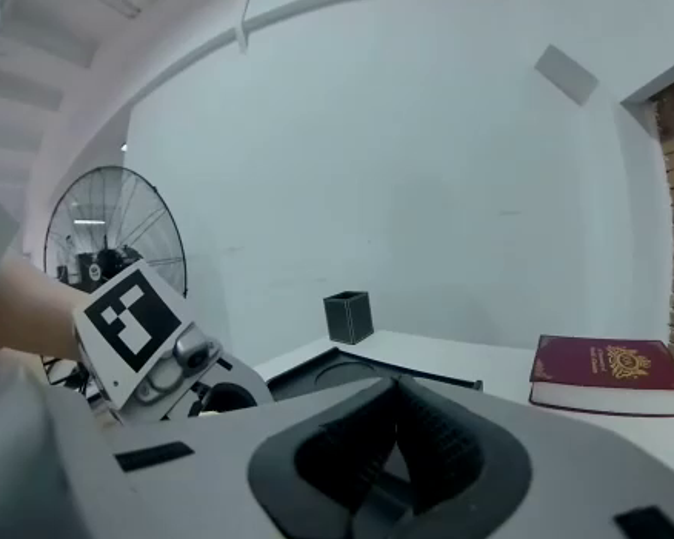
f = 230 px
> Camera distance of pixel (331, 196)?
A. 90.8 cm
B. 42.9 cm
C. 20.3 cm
A.
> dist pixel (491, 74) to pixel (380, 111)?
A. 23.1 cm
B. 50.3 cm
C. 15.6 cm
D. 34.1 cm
B.
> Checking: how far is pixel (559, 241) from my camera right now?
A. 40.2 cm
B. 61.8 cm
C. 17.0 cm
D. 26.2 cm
B.
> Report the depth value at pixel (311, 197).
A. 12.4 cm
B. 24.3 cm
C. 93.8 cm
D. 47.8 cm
C.
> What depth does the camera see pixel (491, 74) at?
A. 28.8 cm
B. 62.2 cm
B.
